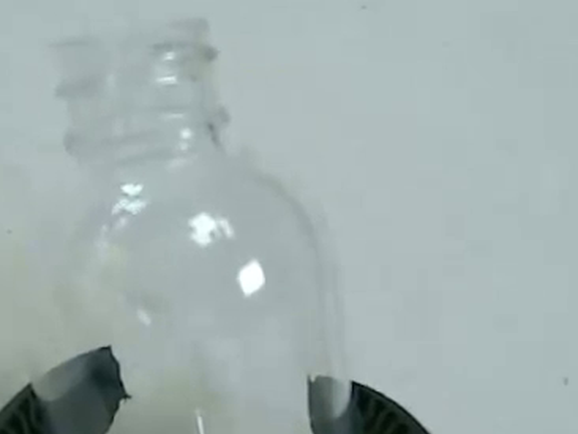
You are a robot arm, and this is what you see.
distance from camera to pixel x=97, y=371? Measure in metres.
Around 0.123 metres
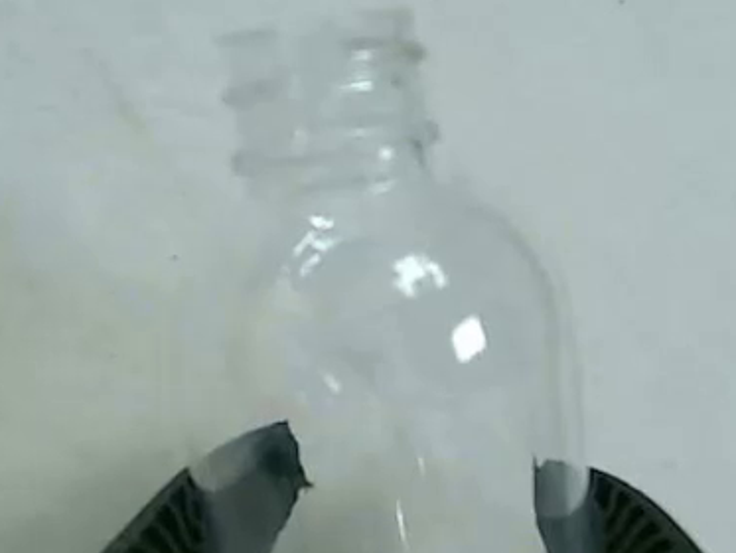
distance from camera to pixel x=535, y=139? Measure in metres.
Around 0.168 metres
